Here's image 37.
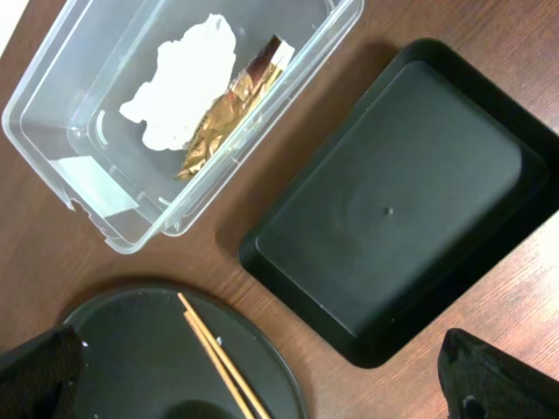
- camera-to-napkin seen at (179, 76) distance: 35 cm.
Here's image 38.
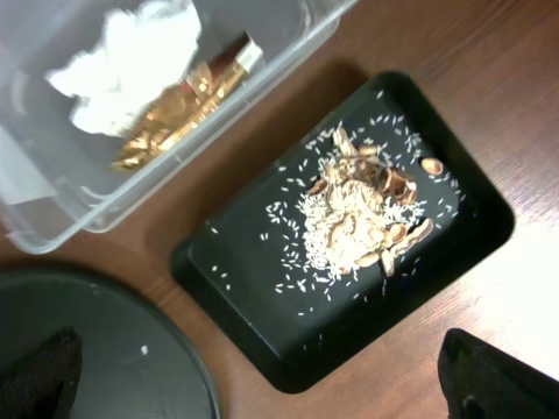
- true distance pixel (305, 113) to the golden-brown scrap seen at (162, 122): 13 cm.
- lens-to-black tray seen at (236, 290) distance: 39 cm.
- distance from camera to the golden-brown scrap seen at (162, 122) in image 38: 33 cm.
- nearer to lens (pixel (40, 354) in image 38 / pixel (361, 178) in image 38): Pixel (40, 354) in image 38.
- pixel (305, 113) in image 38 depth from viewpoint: 37 cm.
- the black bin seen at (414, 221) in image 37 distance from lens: 39 cm.
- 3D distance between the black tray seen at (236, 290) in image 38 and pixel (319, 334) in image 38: 10 cm.
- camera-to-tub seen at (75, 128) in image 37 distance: 42 cm.
